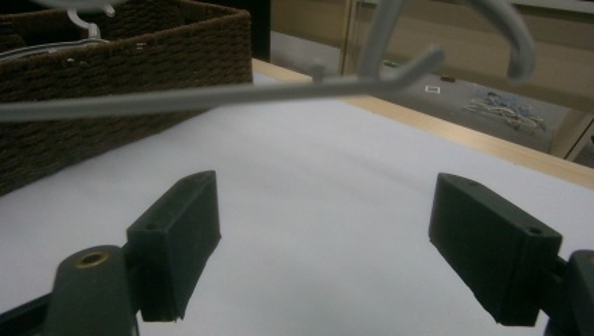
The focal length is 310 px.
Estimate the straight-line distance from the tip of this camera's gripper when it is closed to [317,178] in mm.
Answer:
231

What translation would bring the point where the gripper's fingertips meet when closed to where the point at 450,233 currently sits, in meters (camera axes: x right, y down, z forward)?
(0.038, 0.011, -0.020)

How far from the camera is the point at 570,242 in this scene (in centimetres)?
27.8

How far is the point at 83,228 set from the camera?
10.87 inches

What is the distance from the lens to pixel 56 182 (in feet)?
1.061

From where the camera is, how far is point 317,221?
0.292m

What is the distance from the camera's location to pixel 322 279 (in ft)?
0.800

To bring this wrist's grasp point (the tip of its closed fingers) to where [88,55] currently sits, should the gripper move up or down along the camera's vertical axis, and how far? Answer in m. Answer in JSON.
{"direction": "up", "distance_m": 0.126}

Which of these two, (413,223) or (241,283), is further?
(413,223)

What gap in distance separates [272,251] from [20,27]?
51.1 centimetres

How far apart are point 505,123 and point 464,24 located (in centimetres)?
71.2

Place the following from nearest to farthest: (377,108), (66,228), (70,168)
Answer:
(66,228), (70,168), (377,108)

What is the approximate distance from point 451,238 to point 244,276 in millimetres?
188

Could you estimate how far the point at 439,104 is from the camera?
190.8 centimetres

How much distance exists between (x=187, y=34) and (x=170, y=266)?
387mm

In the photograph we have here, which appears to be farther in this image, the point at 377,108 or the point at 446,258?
the point at 377,108

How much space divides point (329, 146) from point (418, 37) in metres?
1.361

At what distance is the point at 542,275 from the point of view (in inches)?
2.73

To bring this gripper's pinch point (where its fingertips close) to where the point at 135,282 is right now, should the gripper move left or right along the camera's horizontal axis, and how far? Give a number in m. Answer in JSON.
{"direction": "left", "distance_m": 0.046}

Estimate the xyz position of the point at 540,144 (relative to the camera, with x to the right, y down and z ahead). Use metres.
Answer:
(1.269, -0.126, 1.566)

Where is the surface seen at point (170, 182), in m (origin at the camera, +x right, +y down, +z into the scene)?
(-0.136, 0.015, 0.329)

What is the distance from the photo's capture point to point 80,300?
5.1 centimetres

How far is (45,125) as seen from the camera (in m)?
0.308

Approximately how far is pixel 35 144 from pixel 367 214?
13.57 inches

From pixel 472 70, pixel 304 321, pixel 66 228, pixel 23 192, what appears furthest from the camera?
pixel 472 70

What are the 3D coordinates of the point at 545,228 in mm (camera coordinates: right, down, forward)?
(57, 14, 69)
